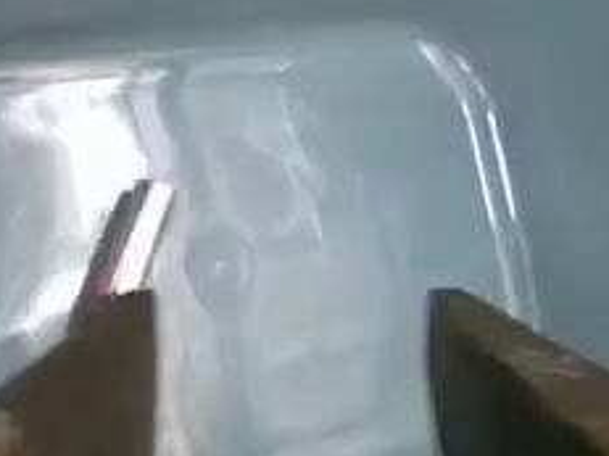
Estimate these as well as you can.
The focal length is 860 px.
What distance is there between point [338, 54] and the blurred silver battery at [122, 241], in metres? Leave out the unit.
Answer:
0.110
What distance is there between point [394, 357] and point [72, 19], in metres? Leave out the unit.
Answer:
0.167
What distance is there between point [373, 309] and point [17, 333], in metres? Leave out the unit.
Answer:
0.129
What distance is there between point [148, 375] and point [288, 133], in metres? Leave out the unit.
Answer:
0.215
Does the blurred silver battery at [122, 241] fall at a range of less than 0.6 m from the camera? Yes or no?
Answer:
Yes.
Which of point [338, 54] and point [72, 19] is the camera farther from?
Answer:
point [338, 54]
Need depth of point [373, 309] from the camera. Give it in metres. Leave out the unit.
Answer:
0.319
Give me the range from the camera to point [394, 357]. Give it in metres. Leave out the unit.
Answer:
0.321
